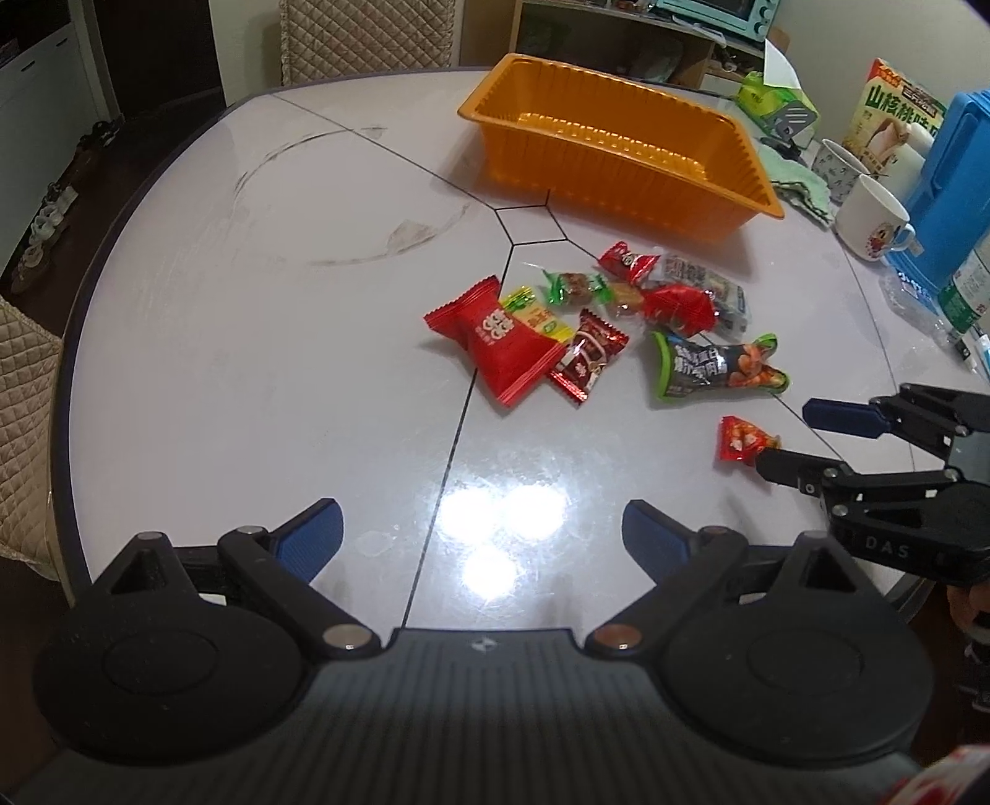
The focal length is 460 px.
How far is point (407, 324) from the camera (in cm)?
28.0
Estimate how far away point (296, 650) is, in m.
0.054
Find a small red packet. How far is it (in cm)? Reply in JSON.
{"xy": [743, 438], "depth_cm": 24.4}
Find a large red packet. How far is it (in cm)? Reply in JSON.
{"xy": [495, 347], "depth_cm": 24.7}
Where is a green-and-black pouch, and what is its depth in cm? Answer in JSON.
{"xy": [712, 369], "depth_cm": 26.0}
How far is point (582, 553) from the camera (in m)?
0.218
